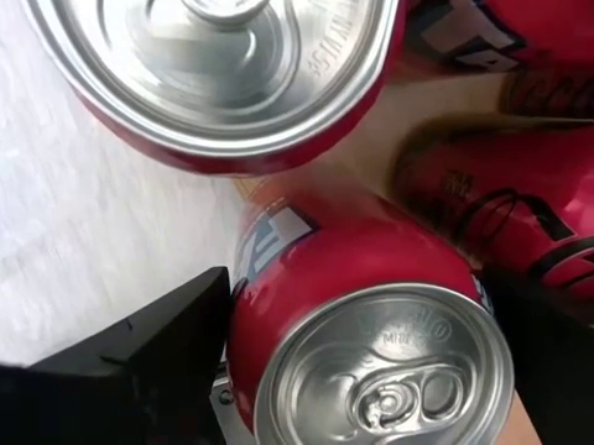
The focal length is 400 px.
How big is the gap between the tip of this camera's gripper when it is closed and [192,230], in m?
0.148

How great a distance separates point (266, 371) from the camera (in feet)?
0.253

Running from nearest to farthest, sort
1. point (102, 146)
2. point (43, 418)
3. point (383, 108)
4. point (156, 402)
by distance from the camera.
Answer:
point (43, 418) → point (156, 402) → point (383, 108) → point (102, 146)

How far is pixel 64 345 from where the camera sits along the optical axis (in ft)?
0.804

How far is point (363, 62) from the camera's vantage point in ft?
0.199

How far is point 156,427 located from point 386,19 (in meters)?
0.074

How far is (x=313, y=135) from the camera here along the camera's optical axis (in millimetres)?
62

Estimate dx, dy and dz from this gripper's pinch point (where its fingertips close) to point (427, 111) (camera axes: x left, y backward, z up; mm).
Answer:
(-50, -88, 73)

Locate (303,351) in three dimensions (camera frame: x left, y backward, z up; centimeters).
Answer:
(-0.1, -7.7, -2.5)

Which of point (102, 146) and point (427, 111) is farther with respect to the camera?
point (102, 146)

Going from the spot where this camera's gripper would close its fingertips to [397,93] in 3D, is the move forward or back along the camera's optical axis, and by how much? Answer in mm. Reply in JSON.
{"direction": "forward", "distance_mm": 84}

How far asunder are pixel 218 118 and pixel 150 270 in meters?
0.197

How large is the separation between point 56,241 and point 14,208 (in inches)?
1.05

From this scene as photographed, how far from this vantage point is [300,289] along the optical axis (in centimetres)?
8.1

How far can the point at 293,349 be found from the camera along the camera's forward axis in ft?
0.251

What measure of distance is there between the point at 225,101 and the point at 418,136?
0.514ft

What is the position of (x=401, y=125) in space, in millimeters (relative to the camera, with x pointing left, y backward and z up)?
(-52, -197, 48)

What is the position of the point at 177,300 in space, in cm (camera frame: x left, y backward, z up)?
(2.4, -8.3, -1.6)

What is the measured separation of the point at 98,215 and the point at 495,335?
0.211 metres

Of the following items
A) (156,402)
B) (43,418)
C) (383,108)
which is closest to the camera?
(43,418)

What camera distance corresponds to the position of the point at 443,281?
0.078m

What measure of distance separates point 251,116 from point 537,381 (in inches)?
3.08

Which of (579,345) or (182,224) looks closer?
(579,345)

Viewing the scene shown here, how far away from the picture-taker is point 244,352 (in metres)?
0.085

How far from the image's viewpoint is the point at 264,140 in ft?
0.203

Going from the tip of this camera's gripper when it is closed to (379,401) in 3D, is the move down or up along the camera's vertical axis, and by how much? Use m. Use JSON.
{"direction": "down", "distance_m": 0.017}
